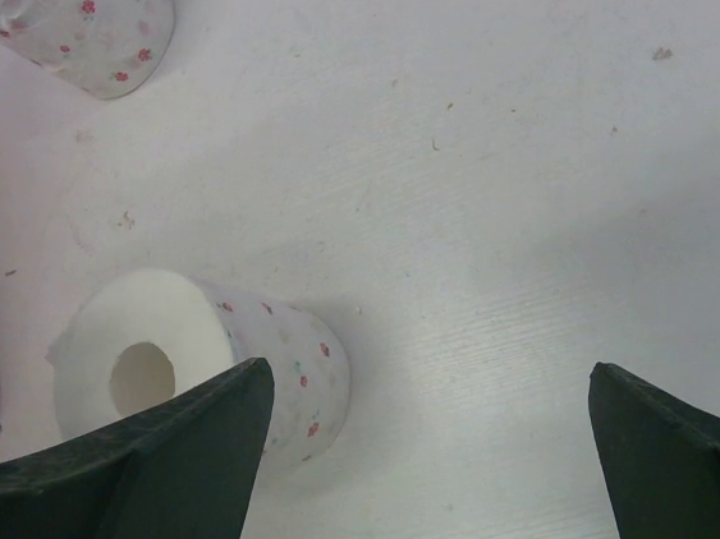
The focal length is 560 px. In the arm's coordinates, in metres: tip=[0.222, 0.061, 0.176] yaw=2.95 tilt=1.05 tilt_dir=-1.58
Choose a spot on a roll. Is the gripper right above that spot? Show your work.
Roll: at (166, 327)
Spot straight below the gripper: (526, 379)
Offset right in the picture ≈ -0.152 m
Offset up in the picture ≈ 0.022 m
Picture right, in the arm's axes = (cos(yaw), sin(yaw)) = (cos(2.95), sin(2.95)) = (-0.982, 0.190)
Picture up, in the arm's axes = (-sin(yaw), cos(yaw)) = (-0.190, -0.982)
Move = offset right * picture right + offset up * picture up = -0.152 * (-0.982, 0.190) + 0.022 * (-0.190, -0.982) = (0.145, -0.050) m
Target = tip + move = (0.222, 0.061) + (0.145, -0.050) = (0.367, 0.011) m
Length of the move = sqrt(0.145^2 + (-0.050)^2) = 0.153 m
Lined up (within 0.02 m)? 0.153 >= 0.02, so no
